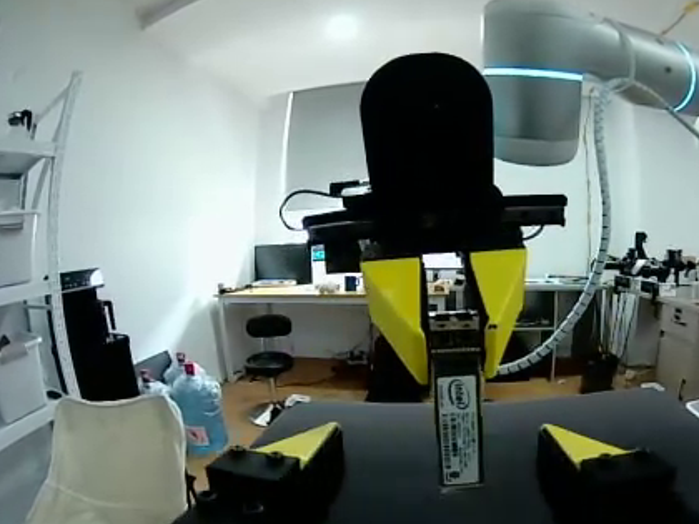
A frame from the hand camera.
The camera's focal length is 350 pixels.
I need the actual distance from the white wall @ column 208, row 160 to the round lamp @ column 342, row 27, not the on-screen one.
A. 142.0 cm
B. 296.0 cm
A
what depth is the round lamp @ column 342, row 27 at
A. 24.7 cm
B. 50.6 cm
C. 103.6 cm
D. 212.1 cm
D
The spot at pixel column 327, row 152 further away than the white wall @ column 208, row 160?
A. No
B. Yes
B
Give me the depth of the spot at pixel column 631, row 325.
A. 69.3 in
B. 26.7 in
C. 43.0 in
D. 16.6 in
A
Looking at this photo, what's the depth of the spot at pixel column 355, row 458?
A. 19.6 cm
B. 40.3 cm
B
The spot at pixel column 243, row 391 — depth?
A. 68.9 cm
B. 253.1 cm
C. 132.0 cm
B
